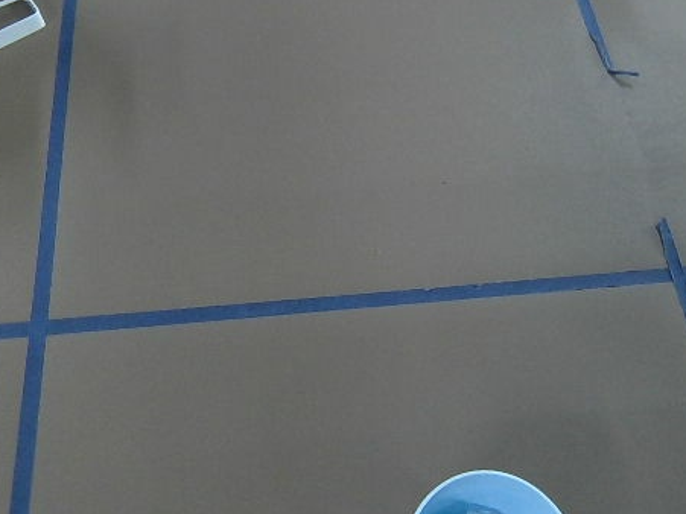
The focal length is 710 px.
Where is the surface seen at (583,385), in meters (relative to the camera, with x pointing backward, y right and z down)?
(-0.424, 0.144, 0.077)

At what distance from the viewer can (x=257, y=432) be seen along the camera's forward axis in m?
0.406

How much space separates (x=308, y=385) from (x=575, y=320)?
0.563ft

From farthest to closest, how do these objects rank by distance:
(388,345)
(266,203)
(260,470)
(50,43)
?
(50,43) → (266,203) → (388,345) → (260,470)

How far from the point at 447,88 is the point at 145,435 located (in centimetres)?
31.3

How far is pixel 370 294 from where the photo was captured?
0.444 meters

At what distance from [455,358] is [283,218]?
0.142 meters

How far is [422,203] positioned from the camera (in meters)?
0.474

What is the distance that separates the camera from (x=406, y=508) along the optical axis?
391 mm

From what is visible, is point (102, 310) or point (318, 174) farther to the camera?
point (318, 174)

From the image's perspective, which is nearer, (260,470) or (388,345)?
(260,470)

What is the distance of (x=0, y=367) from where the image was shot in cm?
41.6

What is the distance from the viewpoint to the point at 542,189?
482 mm

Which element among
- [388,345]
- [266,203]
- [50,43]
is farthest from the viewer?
[50,43]

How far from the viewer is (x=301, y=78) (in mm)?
515

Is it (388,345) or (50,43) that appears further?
(50,43)

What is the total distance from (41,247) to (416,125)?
0.856 feet

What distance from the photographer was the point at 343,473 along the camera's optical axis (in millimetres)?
398

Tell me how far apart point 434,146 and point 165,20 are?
226mm

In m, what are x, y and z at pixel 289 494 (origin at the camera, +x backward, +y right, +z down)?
(-0.392, -0.029, 0.129)

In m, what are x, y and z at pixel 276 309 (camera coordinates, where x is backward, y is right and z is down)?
(-0.438, -0.041, 0.032)

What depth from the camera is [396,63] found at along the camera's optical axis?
1.722 feet

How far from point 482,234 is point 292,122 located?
0.155 m
